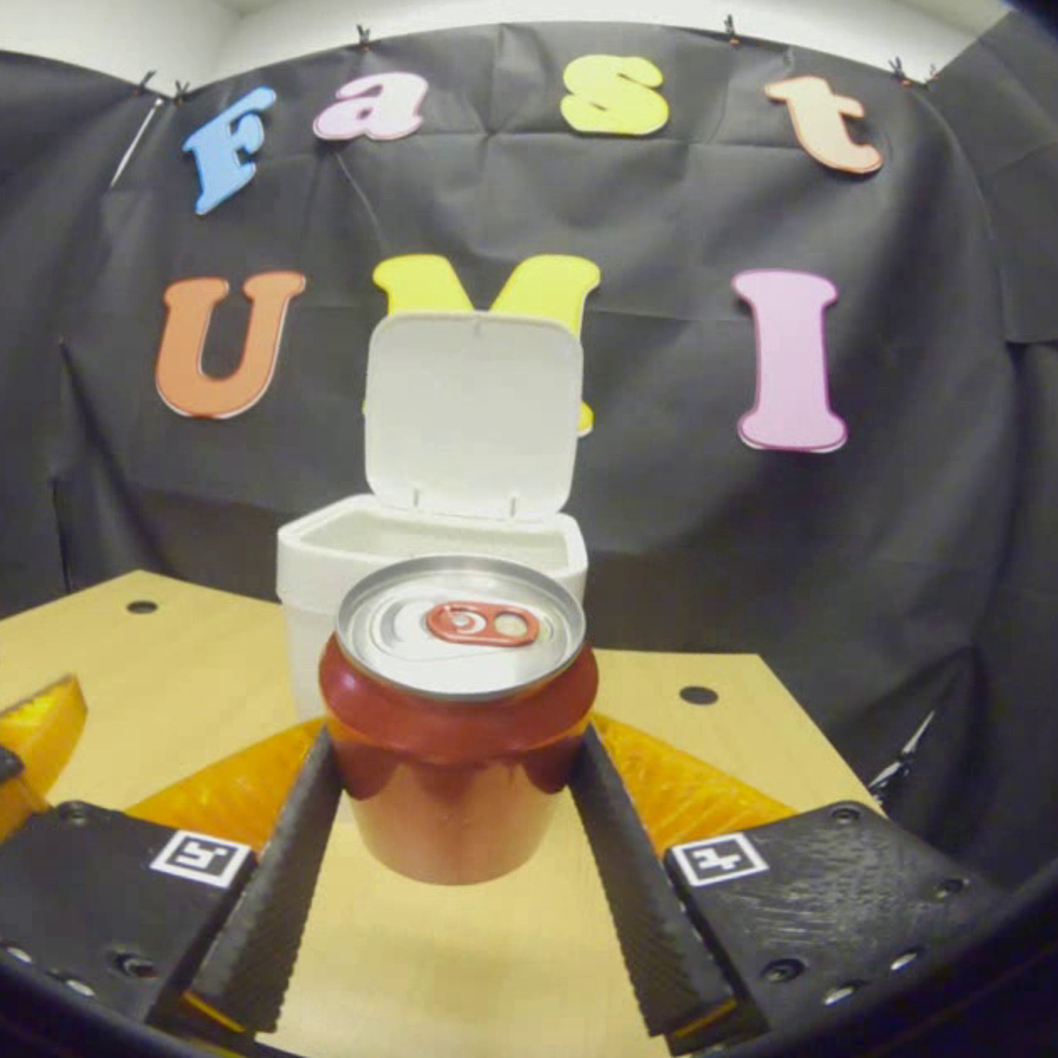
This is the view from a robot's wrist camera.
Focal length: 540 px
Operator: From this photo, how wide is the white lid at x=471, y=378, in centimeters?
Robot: about 20cm
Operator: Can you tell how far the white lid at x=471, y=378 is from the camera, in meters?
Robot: about 0.47m
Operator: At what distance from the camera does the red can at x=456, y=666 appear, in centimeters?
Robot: about 10cm
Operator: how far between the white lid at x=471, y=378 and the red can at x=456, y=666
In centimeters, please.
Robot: about 40cm
